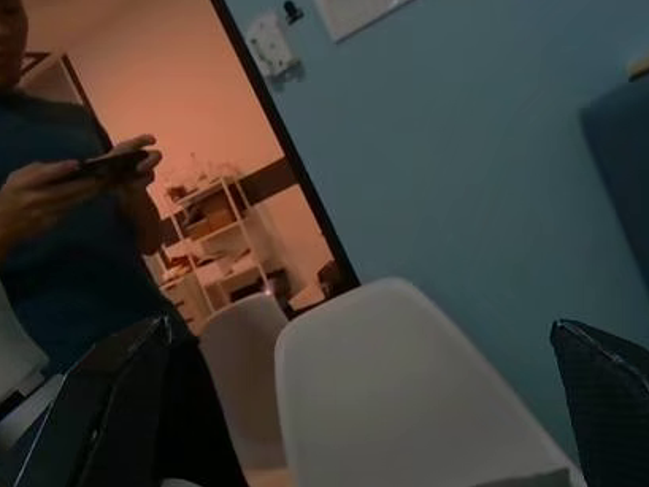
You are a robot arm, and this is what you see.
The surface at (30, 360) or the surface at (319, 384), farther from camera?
The surface at (319, 384) lies farther out.
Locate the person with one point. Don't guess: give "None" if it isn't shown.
(8, 197)
